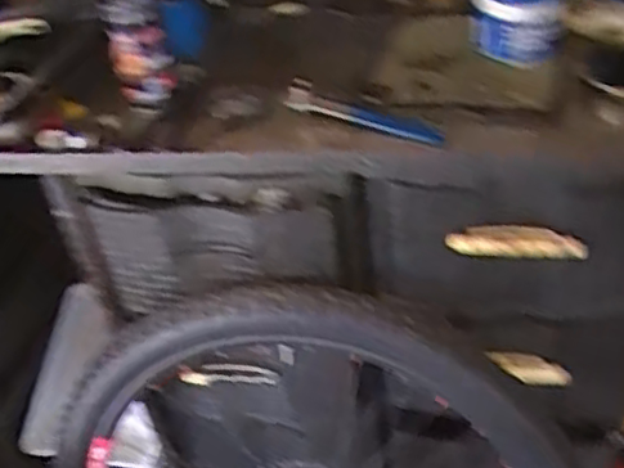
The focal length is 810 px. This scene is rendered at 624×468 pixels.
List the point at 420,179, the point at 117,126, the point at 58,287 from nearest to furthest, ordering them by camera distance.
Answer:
the point at 420,179 → the point at 117,126 → the point at 58,287

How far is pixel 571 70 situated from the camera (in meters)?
0.893

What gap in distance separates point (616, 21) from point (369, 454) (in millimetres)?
689

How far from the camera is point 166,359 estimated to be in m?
0.961

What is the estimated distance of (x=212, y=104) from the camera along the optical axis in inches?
35.49

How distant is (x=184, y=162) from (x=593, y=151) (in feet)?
1.462

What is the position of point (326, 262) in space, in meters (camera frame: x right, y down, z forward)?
(0.017, 0.034, 0.944)

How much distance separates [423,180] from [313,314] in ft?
0.658

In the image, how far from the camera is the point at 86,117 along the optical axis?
97.8cm

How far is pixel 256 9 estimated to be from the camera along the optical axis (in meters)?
1.090

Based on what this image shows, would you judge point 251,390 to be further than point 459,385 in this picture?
Yes

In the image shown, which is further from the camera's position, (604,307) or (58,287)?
(58,287)

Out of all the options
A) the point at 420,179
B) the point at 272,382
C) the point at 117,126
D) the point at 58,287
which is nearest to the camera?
the point at 420,179

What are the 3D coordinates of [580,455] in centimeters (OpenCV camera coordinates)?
(34.7, 28.7, 102.4)

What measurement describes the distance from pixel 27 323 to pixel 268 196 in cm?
77.2

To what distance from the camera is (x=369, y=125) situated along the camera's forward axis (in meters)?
0.874

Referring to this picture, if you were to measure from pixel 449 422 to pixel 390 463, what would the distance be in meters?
0.147

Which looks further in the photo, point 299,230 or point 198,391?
point 198,391

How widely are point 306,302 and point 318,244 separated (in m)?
0.068

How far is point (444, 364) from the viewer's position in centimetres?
89.4

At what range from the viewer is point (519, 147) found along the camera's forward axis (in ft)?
2.857

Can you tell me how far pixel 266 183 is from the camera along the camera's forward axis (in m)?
0.880

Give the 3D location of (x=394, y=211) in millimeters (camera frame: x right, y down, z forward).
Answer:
(93, -26, 910)
